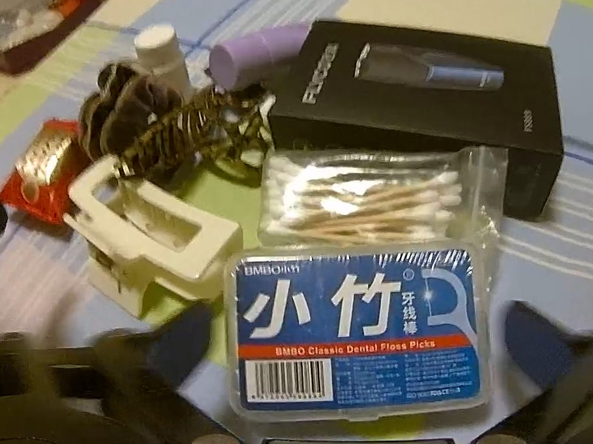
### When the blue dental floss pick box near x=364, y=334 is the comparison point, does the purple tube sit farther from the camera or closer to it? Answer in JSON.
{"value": "farther"}

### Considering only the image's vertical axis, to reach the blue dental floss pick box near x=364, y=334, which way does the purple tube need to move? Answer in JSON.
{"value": "down"}

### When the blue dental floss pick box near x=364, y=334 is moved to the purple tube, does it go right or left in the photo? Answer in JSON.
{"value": "left"}

